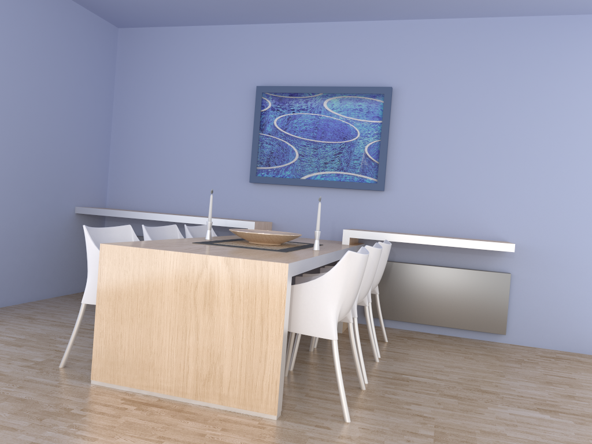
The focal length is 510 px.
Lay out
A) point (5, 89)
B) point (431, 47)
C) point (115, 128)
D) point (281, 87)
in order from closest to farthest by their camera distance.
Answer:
point (5, 89)
point (431, 47)
point (281, 87)
point (115, 128)

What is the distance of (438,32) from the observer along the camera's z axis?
4.40 metres

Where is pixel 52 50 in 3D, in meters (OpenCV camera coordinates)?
(-2.11, -1.49, 4.45)

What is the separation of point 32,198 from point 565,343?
4570 mm

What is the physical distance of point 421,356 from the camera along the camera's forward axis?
3.62m

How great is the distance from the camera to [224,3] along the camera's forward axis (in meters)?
4.43

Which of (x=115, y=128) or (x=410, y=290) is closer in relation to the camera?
(x=410, y=290)

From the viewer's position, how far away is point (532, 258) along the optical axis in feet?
13.7

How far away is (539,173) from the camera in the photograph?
4.18m

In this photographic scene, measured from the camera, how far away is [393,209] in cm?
450

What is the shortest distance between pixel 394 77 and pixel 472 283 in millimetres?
1895

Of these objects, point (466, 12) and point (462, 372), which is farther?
point (466, 12)

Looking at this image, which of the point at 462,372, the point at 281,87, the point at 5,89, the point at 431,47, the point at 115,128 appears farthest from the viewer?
the point at 115,128

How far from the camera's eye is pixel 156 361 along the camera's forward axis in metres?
2.51

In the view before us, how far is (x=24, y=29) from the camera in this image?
4.14 m

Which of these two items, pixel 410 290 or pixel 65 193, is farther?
pixel 65 193

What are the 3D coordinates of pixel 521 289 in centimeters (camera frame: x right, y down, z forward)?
(186, 55, 421)

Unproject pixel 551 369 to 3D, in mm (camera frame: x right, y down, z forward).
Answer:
(1767, 1022, 3549)

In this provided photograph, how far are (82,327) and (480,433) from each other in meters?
2.75

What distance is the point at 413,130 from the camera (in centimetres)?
446

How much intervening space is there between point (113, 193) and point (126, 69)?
50.2 inches

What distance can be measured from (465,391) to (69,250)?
371 cm

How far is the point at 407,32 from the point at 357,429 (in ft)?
11.3
